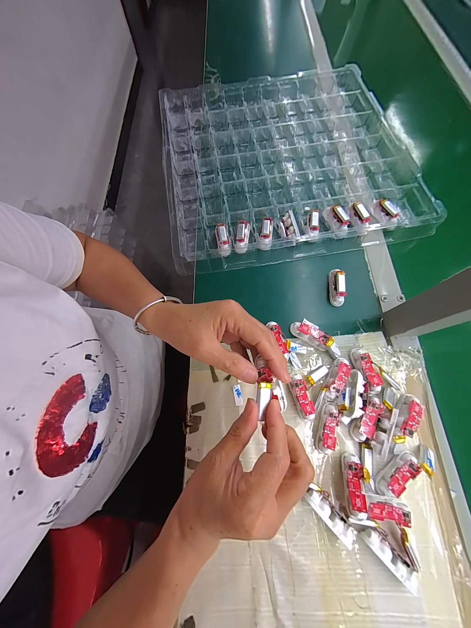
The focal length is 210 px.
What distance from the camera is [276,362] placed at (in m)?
0.19

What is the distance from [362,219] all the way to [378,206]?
0.161ft

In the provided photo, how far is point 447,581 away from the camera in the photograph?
225mm

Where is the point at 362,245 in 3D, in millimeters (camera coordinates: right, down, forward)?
(221, -120, 362)

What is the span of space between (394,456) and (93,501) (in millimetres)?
428

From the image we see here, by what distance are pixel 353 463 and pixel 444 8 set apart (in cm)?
139.8

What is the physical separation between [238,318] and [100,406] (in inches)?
8.26

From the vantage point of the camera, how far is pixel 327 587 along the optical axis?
22.7 centimetres

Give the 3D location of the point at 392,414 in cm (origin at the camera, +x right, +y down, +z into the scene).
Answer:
(19.7, 12.6, 26.0)

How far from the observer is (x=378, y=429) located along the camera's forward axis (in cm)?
26.2

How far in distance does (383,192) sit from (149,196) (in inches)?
57.24

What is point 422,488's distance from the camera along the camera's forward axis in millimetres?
251

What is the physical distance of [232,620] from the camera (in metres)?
0.22

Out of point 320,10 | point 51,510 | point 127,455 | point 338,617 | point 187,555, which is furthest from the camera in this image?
point 320,10

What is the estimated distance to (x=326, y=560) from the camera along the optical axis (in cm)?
23.4

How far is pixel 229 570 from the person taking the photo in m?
0.23

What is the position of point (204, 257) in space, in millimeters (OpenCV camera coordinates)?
(-53, -97, 355)

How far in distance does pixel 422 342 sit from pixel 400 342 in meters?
0.42

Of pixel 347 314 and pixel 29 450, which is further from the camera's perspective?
pixel 347 314

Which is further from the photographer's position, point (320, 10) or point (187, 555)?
point (320, 10)

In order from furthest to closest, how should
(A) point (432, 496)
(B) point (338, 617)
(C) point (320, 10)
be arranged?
(C) point (320, 10) → (A) point (432, 496) → (B) point (338, 617)

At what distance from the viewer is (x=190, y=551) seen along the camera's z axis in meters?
0.17

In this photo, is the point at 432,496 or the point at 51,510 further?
the point at 432,496
